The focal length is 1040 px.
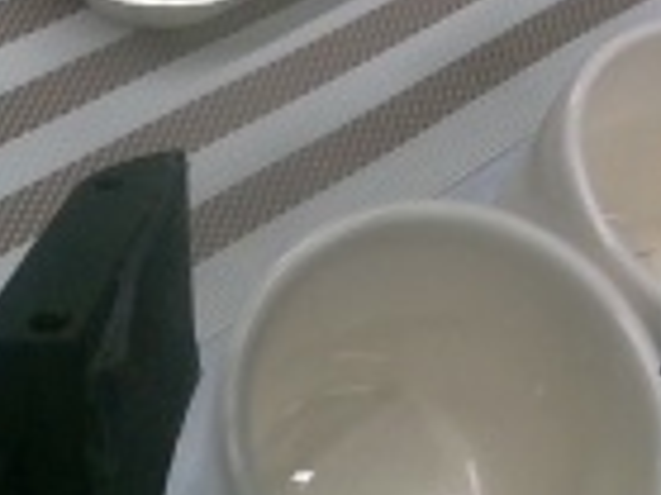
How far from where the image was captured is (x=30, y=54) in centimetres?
22.8

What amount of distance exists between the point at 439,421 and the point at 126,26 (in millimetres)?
114

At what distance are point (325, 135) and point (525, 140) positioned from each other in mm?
49

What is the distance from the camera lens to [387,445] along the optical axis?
7.87 inches

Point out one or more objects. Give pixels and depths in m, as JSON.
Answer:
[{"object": "plain white cup", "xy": [444, 454], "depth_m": 0.200}]

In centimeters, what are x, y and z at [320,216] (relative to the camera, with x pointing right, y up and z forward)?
(-0.2, 0.7, 22.5)

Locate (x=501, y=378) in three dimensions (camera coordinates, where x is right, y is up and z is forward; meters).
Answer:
(0.029, -0.022, 0.174)

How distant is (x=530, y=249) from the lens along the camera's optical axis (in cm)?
15.2

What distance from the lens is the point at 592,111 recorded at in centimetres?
17.8

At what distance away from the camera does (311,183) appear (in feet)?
0.748

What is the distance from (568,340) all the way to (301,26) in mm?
120

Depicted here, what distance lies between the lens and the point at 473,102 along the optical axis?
24.6cm

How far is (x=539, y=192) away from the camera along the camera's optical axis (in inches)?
6.72

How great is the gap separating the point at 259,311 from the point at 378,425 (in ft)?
0.227

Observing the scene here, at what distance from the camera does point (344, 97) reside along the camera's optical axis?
239 mm
